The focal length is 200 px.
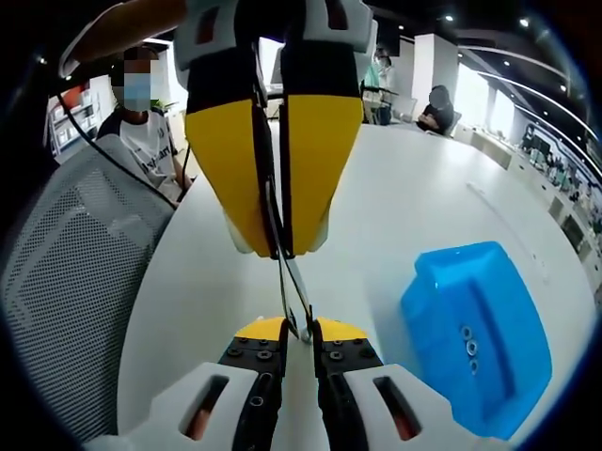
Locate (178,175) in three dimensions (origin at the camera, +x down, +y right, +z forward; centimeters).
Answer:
(-23.9, -54.6, 72.1)

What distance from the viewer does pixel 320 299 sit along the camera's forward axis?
15.5cm

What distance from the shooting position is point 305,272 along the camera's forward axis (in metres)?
0.175

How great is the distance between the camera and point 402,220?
23.2 cm

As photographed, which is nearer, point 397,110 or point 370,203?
point 370,203

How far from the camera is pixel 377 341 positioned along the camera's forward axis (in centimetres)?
12.6

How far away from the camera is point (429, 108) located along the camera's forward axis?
62.02 inches

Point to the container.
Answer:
(508,310)

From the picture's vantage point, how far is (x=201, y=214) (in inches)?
9.35

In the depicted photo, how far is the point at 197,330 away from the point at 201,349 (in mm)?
18

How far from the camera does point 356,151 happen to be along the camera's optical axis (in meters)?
0.410

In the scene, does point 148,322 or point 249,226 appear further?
point 148,322

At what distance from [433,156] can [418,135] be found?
251 millimetres

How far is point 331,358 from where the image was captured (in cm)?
6.5

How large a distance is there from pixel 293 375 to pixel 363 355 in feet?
0.233

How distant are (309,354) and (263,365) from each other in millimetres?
72

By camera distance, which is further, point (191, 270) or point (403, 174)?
point (403, 174)

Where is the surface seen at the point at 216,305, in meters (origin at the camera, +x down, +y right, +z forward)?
(0.064, -0.072, 0.147)
